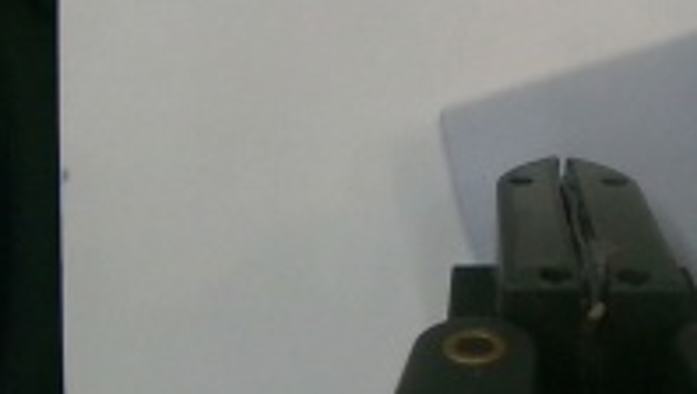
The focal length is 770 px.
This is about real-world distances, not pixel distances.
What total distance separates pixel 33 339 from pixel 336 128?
82mm

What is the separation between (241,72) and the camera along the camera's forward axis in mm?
200

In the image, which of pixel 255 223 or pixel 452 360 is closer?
pixel 452 360

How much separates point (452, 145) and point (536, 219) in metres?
0.08

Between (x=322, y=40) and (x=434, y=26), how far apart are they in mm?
29

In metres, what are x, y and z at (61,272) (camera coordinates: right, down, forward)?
(-0.064, 0.017, 0.188)

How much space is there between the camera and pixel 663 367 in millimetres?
78

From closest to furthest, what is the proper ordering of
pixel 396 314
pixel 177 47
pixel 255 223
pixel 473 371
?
pixel 473 371
pixel 396 314
pixel 255 223
pixel 177 47

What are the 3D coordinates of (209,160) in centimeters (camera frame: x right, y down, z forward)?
(-3.2, -0.9, 19.0)

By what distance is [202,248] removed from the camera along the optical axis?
17.8 cm

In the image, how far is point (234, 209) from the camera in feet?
0.59

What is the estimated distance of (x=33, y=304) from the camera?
7.37 inches

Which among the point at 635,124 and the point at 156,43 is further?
the point at 156,43

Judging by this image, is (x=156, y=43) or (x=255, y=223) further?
(x=156, y=43)

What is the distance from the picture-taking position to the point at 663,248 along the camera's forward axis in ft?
0.28

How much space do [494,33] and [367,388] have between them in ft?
0.29

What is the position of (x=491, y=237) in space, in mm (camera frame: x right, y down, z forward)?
(30, 8, 158)

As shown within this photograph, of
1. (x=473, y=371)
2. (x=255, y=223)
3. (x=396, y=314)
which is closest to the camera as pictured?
(x=473, y=371)

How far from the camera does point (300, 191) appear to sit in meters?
0.18

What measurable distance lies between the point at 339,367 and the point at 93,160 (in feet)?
0.28

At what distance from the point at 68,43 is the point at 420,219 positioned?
115 mm

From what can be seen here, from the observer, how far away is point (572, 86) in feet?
0.56

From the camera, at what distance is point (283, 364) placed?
160mm
